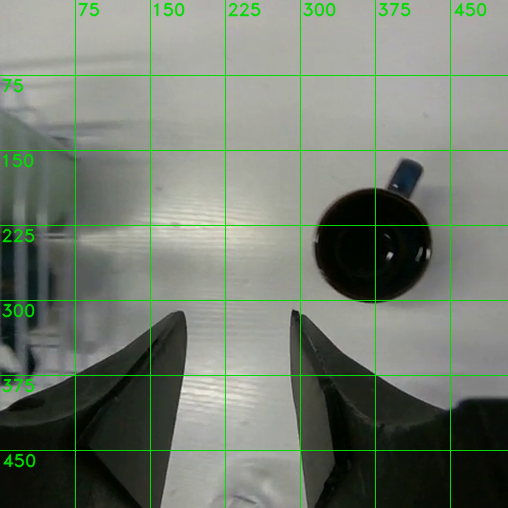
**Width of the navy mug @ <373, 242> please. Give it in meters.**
0.063

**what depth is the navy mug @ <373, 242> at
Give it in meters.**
0.314

